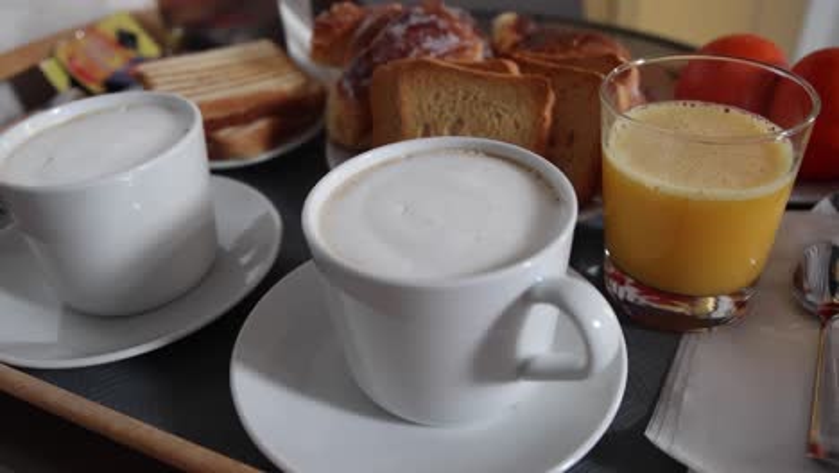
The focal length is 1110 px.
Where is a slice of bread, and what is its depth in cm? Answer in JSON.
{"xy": [235, 83], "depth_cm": 58.7}
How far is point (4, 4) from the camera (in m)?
0.683
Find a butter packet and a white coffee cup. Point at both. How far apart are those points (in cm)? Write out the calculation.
Butter packet: pixel (106, 52), depth ≈ 64.1 cm
White coffee cup: pixel (458, 314), depth ≈ 36.4 cm
Difference in the image plane ≈ 23.4 cm
Depth difference = 64.1 − 36.4 = 27.7 cm
Distance = √(difference in the image plane² + depth difference²) = √(23.4² + 27.7²) = 36.3 cm
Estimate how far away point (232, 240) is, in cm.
47.9
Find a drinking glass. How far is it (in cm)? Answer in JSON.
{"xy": [698, 181], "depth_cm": 42.4}
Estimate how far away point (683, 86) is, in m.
0.504
